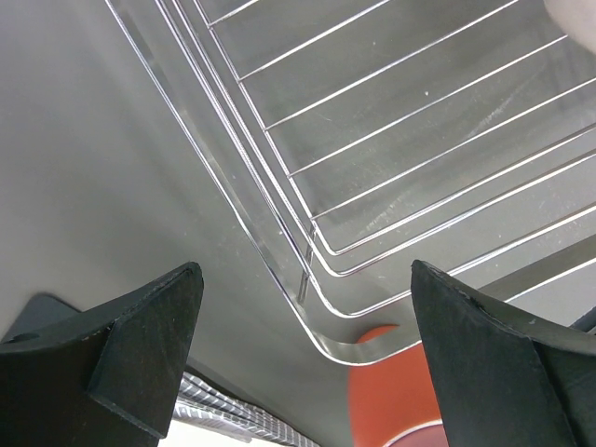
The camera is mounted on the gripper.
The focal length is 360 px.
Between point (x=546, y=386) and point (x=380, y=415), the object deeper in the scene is point (x=380, y=415).
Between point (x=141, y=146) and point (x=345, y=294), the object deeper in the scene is point (x=345, y=294).
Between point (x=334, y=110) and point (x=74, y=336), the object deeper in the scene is point (x=334, y=110).
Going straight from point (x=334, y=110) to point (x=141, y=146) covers 4.9 inches.
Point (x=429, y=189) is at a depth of 9.8 inches.
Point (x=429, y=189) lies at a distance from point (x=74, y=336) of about 8.9 inches.
